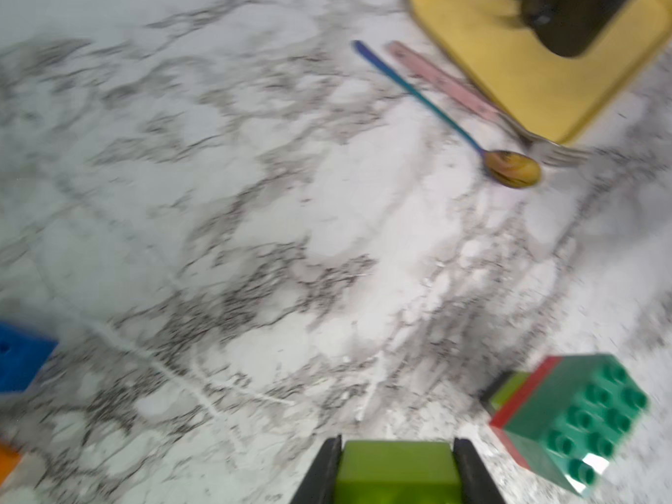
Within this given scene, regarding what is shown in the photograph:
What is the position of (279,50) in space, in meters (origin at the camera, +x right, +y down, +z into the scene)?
(-0.043, -0.157, 0.296)

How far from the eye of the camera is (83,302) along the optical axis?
0.24m

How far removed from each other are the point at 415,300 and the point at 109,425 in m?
0.21

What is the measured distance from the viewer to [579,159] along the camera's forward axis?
0.29 metres

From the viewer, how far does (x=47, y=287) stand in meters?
0.24

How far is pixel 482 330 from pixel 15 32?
39.5cm

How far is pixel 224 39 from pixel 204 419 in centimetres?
27.0

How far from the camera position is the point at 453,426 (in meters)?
0.22

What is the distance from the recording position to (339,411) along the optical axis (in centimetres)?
22.4

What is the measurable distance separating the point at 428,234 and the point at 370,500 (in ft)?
0.71

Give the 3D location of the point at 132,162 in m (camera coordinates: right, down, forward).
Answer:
(-0.139, -0.058, 0.263)

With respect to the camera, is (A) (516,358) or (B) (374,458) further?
(A) (516,358)

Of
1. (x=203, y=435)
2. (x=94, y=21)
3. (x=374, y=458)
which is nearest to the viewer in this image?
(x=374, y=458)

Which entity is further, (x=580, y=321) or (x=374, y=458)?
(x=580, y=321)

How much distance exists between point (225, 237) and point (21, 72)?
0.571ft

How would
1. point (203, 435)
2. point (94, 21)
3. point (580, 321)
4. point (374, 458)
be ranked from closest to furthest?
point (374, 458) < point (203, 435) < point (580, 321) < point (94, 21)

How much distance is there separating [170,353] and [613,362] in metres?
0.26

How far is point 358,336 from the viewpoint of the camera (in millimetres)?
238

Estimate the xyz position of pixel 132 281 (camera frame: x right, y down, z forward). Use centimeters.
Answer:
(-12.9, 1.9, 24.1)

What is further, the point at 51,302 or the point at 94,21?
the point at 94,21

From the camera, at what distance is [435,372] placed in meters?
0.23

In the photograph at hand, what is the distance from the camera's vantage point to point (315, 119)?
28.2cm

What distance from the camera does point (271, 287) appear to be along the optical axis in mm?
244
